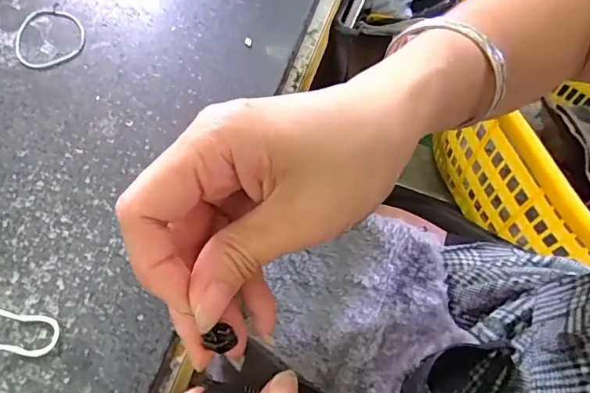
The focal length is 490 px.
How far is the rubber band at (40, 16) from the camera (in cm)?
35.7
